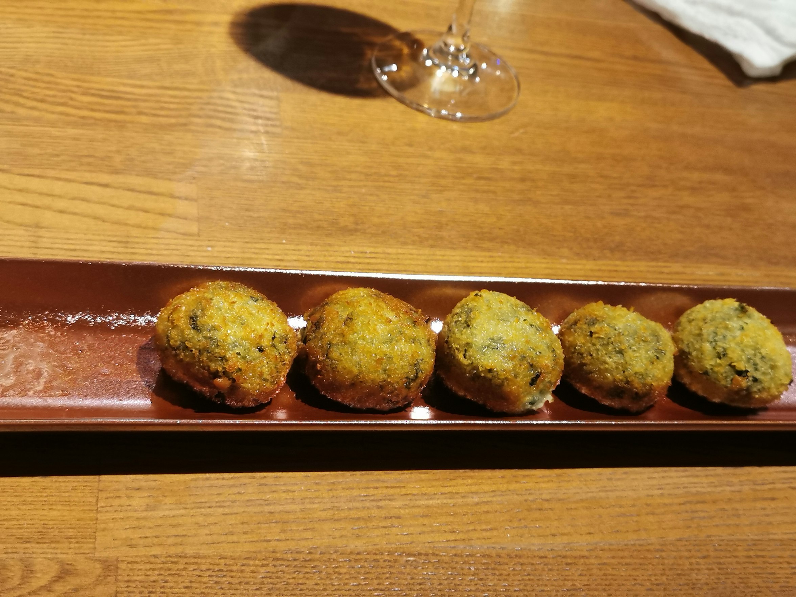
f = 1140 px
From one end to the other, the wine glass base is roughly 67 mm.
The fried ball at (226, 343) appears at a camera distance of 336 mm.
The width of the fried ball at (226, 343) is 42 mm.
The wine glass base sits 516 mm from the camera.
